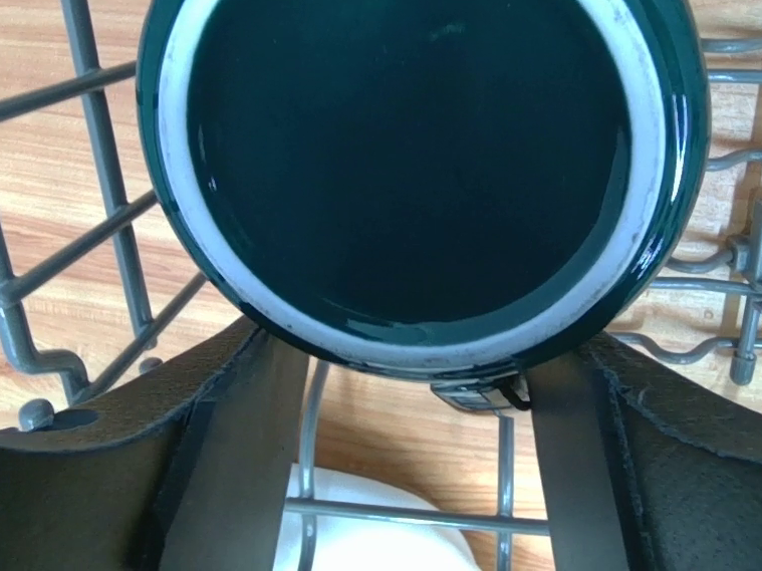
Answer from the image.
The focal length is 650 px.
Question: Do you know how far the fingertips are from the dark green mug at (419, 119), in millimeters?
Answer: approx 72 millimeters

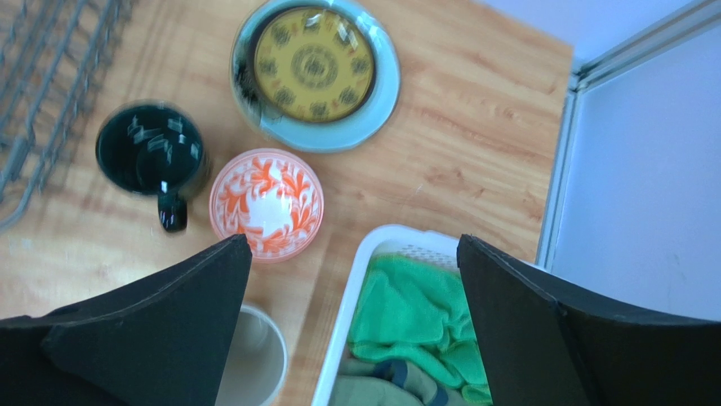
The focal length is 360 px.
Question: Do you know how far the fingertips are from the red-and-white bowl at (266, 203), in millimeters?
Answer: approx 282 millimeters

